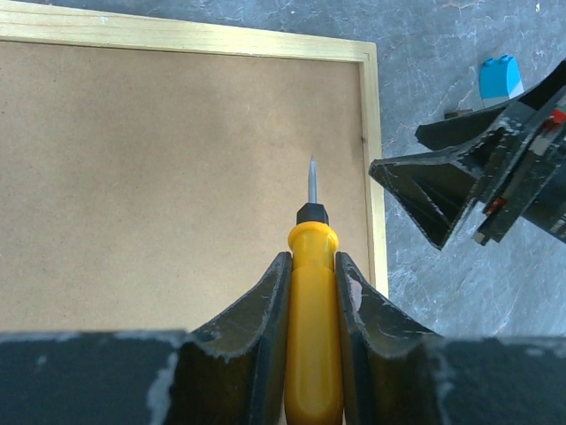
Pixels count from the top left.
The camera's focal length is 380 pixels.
[request] What's the z-distance of point x=214, y=115 from the camera, in inches?
[reply] 9.5
[request] Determine the distance from point x=432, y=62 to point x=270, y=279. Use inches.
[reply] 13.2
[request] Where along the depth axis is point x=288, y=142, counting from the camera, in inches?
[reply] 10.7
[request] How much farther from the viewer is point x=432, y=62 than point x=270, y=279, in inches?
[reply] 9.9
